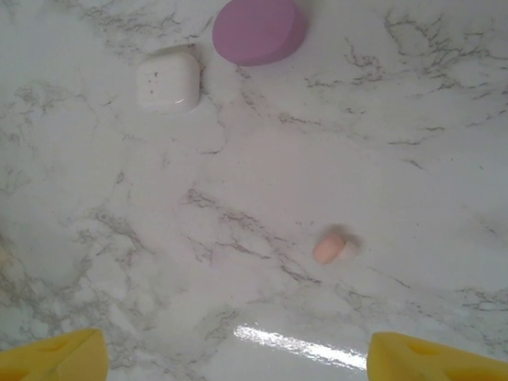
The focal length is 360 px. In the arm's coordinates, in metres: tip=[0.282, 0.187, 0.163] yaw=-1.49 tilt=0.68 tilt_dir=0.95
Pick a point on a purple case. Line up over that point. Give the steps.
Purple case: pixel (258, 27)
Where the gripper would land: (368, 259)
Gap right in the picture ≈ -0.062 m
Gap up in the picture ≈ 0.144 m
Picture right, in the arm's axes = (cos(yaw), sin(yaw)) = (cos(-1.49), sin(-1.49)) = (0.081, -0.997)
Picture up, in the arm's axes = (-sin(yaw), cos(yaw)) = (0.997, 0.081)
Move = gap right × picture right + gap up × picture up = -0.062 × (0.081, -0.997) + 0.144 × (0.997, 0.081) = (0.139, 0.073) m
New position = tip + move = (0.282, 0.187) + (0.139, 0.073) = (0.421, 0.260) m
Distance to move = √(0.139² + 0.073²) = 0.157 m
Lined up to begin with (within 0.02 m)? 0.157 ≥ 0.02, so no
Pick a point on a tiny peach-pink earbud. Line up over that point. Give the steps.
Tiny peach-pink earbud: pixel (327, 248)
Where the gripper would land: (368, 259)
Gap right in the picture ≈ -0.023 m
Gap up in the picture ≈ 0.007 m
Picture right, in the arm's axes = (cos(yaw), sin(yaw)) = (cos(-1.49), sin(-1.49)) = (0.081, -0.997)
Picture up, in the arm's axes = (-sin(yaw), cos(yaw)) = (0.997, 0.081)
Move = gap right × picture right + gap up × picture up = -0.023 × (0.081, -0.997) + 0.007 × (0.997, 0.081) = (0.005, 0.023) m
New position = tip + move = (0.282, 0.187) + (0.005, 0.023) = (0.287, 0.210) m
Distance to move = √(0.005² + 0.023²) = 0.024 m
Lined up to begin with (within 0.02 m)? 0.024 ≥ 0.02, so no
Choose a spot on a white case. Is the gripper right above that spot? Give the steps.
White case: pixel (168, 77)
Where the gripper would land: (368, 259)
Gap right in the picture ≈ -0.140 m
Gap up in the picture ≈ 0.128 m
Picture right, in the arm's axes = (cos(yaw), sin(yaw)) = (cos(-1.49), sin(-1.49)) = (0.081, -0.997)
Picture up, in the arm's axes = (-sin(yaw), cos(yaw)) = (0.997, 0.081)
Move = gap right × picture right + gap up × picture up = -0.140 × (0.081, -0.997) + 0.128 × (0.997, 0.081) = (0.116, 0.150) m
New position = tip + move = (0.282, 0.187) + (0.116, 0.150) = (0.398, 0.337) m
Distance to move = √(0.116² + 0.150²) = 0.190 m
Lined up (within 0.02 m)? 0.190 ≥ 0.02, so no
